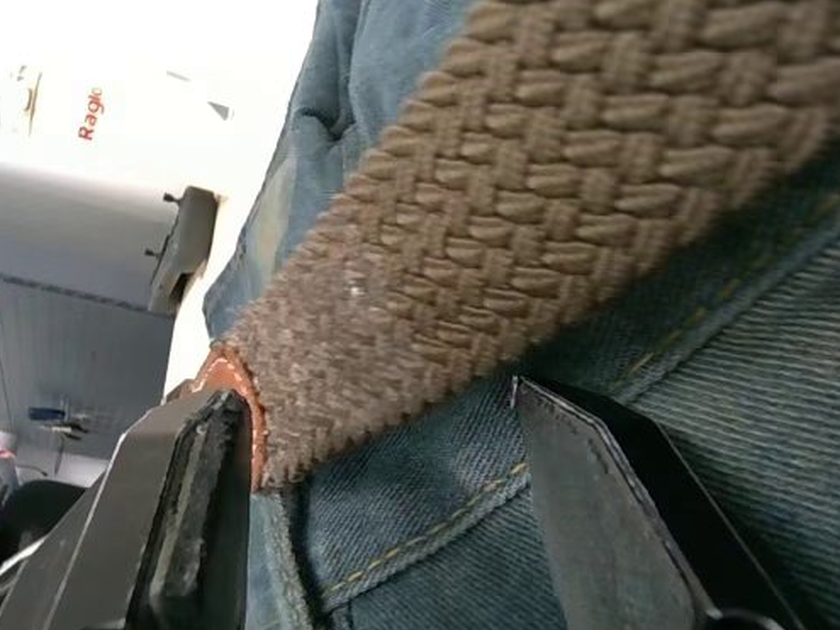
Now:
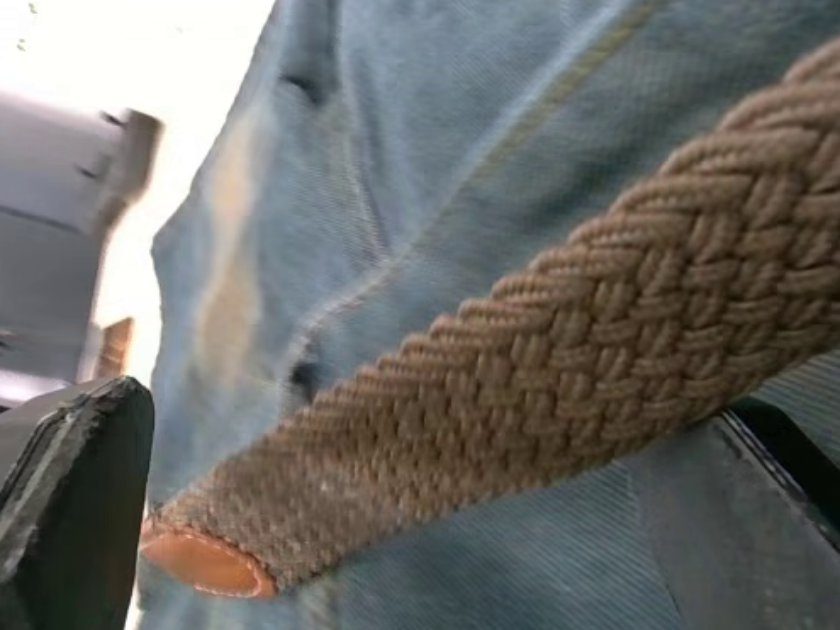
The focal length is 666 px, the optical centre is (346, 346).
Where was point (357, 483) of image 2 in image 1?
moved
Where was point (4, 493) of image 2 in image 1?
on the gripper
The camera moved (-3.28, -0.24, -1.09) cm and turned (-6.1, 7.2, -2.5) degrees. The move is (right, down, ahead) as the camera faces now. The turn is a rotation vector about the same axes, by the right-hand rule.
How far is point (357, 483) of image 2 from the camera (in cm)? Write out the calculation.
Match in image 1: it moved, so can't triangulate
Depth by eye ≈ 11.1 cm
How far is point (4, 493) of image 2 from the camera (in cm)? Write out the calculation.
Match in image 1: it moves with the camera, so can't triangulate
Depth by eye ≈ 6.3 cm
